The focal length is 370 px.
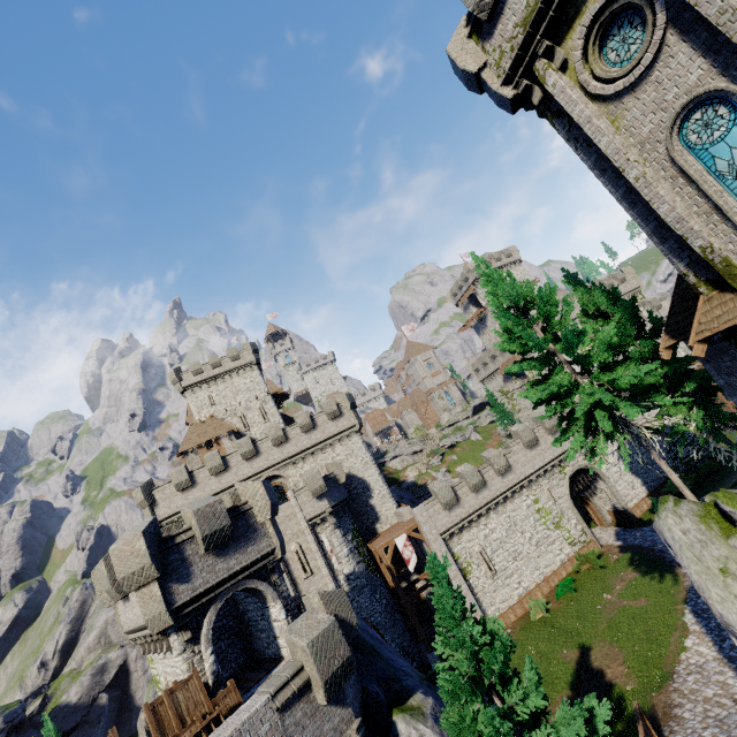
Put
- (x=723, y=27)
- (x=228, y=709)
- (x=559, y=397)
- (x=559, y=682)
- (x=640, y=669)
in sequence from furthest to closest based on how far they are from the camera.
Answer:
(x=559, y=682) → (x=640, y=669) → (x=559, y=397) → (x=228, y=709) → (x=723, y=27)

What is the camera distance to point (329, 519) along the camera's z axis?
30.8 meters

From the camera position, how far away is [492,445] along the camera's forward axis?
65750mm

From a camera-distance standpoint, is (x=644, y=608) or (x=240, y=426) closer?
(x=644, y=608)

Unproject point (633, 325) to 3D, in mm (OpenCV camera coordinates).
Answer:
(13044, -2122, 18109)

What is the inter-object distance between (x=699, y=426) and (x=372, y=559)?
2617cm

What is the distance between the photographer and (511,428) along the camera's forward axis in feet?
115

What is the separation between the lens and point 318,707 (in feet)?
38.1

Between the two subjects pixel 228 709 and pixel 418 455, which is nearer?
pixel 228 709

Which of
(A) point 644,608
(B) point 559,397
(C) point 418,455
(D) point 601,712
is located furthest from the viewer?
(C) point 418,455

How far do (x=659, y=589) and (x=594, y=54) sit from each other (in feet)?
97.6

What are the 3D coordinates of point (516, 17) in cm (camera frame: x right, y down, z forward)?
(503, -1191, 1252)

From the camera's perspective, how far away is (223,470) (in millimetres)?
34250

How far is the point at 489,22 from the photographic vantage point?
13.3 m

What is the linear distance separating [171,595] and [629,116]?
22.8 metres

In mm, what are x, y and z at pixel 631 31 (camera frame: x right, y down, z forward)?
(7648, -9790, 10711)

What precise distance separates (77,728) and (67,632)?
17583mm

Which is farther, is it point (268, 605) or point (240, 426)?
point (240, 426)

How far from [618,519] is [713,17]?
39.0 metres

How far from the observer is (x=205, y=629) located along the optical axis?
14.4 meters

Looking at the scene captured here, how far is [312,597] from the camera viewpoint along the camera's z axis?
1541cm

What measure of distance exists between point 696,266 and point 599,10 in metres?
8.13

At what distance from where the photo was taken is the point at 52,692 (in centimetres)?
5488
